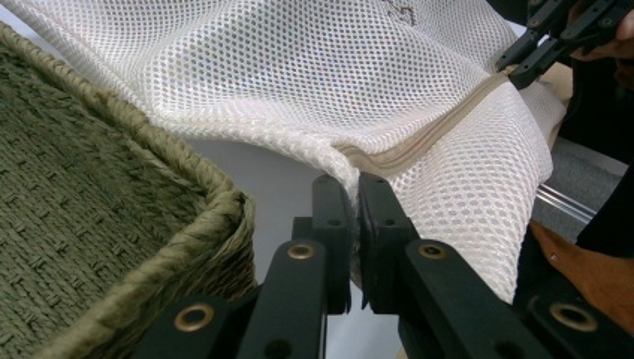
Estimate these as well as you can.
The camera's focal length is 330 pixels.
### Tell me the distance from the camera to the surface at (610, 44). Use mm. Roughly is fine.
271 millimeters

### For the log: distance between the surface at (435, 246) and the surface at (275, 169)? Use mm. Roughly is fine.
181 millimeters

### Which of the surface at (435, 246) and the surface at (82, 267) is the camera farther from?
the surface at (82, 267)

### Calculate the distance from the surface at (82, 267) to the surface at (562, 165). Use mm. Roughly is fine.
1551 millimeters

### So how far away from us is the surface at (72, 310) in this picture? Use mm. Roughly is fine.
161 millimeters

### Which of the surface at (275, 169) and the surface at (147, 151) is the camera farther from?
the surface at (275, 169)

